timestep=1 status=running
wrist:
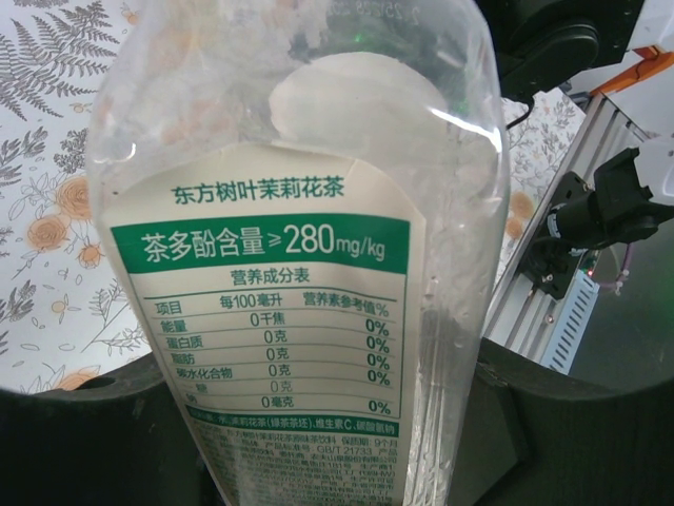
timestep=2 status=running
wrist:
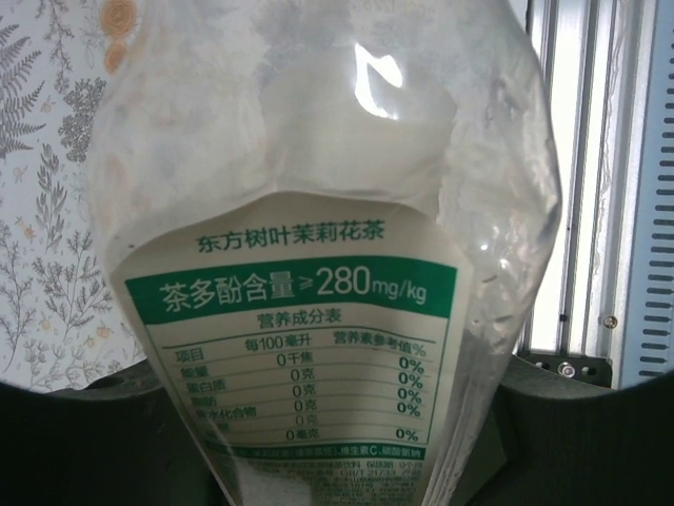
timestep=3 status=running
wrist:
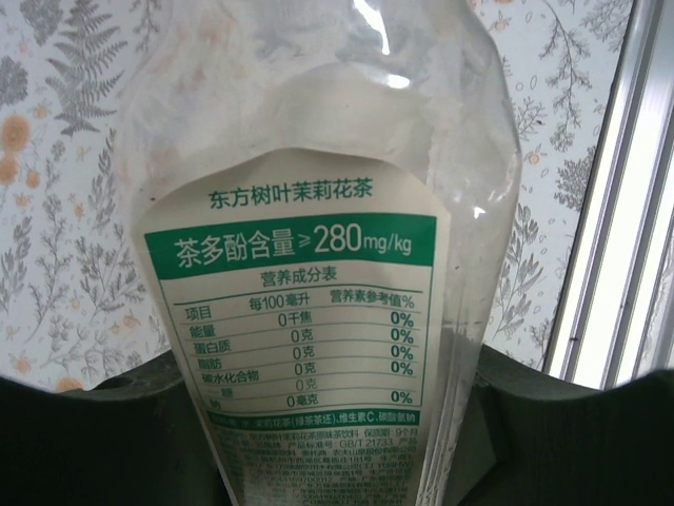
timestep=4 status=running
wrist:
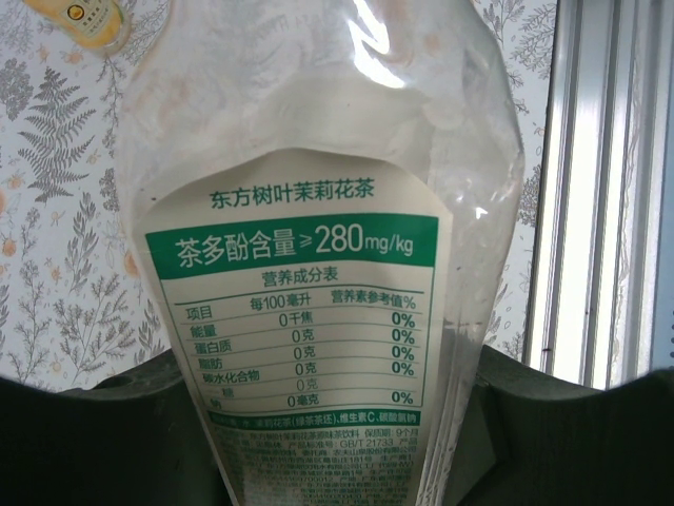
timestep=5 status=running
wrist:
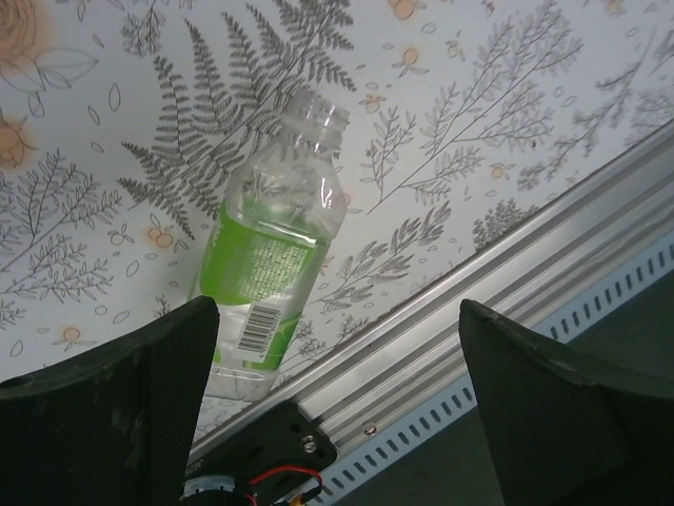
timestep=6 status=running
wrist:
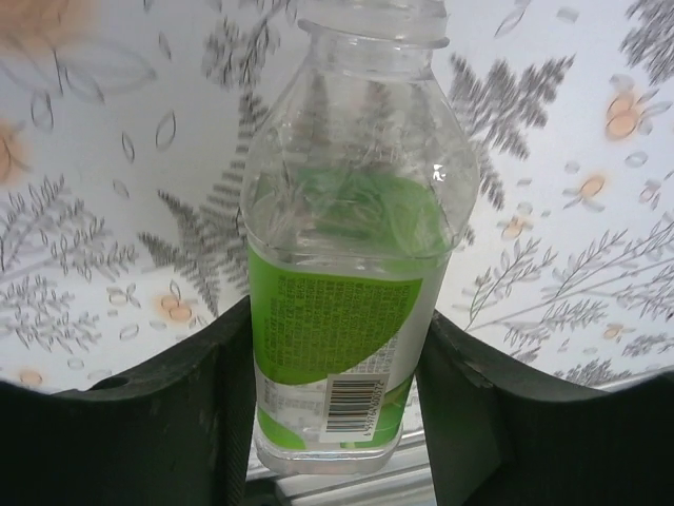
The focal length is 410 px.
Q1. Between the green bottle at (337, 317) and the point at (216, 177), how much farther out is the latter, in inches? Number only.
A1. 1.4

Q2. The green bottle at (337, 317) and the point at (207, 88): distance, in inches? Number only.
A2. 3.1

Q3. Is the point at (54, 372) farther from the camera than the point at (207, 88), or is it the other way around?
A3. point at (54, 372)

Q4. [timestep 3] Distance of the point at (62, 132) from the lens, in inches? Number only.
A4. 17.3

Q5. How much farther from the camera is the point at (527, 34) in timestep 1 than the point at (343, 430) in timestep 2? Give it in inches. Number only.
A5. 5.8

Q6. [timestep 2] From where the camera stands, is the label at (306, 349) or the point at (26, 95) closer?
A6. label at (306, 349)

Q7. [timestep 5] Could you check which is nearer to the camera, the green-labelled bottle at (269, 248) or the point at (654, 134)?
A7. green-labelled bottle at (269, 248)

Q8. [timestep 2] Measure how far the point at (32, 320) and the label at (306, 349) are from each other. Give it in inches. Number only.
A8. 18.9

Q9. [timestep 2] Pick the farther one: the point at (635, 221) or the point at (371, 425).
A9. point at (635, 221)

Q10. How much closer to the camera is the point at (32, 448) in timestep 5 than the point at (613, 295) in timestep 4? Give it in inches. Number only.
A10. 10.7

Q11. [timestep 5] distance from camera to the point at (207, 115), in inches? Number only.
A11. 8.5

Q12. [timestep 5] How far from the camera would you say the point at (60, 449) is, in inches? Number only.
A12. 2.6

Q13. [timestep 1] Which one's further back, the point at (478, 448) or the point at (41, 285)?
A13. point at (41, 285)

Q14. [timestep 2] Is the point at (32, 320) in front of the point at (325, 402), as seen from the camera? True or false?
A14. false

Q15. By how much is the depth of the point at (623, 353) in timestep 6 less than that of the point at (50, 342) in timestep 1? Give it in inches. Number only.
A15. 3.8

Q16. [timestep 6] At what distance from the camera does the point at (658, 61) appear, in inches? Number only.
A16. 5.3

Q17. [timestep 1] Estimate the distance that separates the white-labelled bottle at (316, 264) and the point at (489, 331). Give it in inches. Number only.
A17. 17.9

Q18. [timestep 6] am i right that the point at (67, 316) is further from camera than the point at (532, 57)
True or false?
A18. true

